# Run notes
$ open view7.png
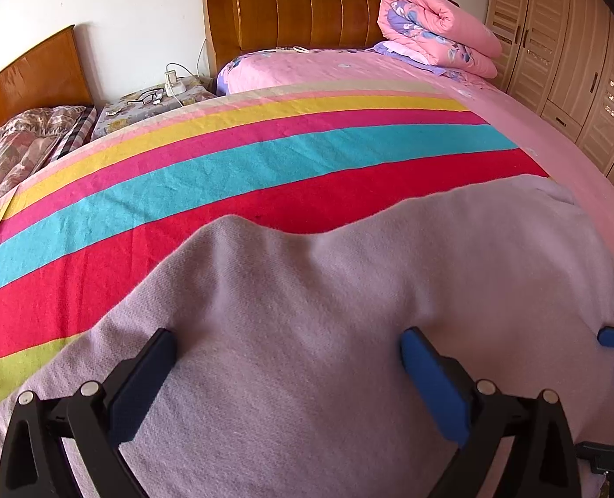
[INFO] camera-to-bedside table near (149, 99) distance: 86 cm
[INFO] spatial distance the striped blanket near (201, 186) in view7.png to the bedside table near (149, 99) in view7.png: 106 cm
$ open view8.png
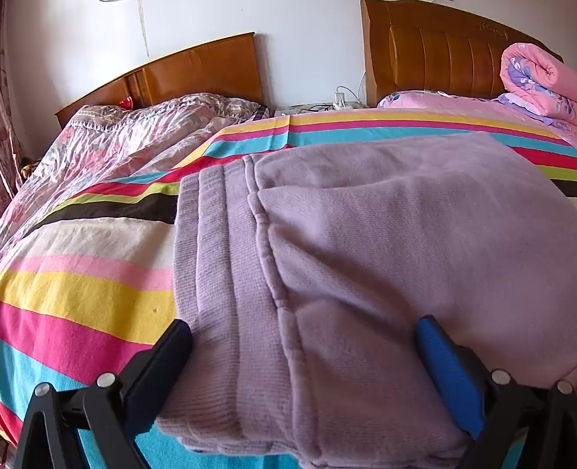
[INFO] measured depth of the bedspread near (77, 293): 18 cm
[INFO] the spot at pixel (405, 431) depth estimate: 6 cm
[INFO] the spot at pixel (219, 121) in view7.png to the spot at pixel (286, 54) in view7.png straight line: 95 cm
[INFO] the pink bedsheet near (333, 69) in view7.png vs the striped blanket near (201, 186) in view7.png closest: The striped blanket
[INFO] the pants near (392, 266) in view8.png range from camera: 12 cm
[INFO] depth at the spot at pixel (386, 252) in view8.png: 12 cm
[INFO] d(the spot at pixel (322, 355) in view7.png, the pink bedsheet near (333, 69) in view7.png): 94 cm
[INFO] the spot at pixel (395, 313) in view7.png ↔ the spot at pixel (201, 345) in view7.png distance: 8 cm
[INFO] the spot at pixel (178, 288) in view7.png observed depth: 11 cm
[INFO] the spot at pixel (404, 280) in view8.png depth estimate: 11 cm
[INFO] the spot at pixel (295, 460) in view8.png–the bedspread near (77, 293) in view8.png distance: 21 cm
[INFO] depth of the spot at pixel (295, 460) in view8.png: 9 cm
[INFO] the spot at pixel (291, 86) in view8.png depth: 144 cm
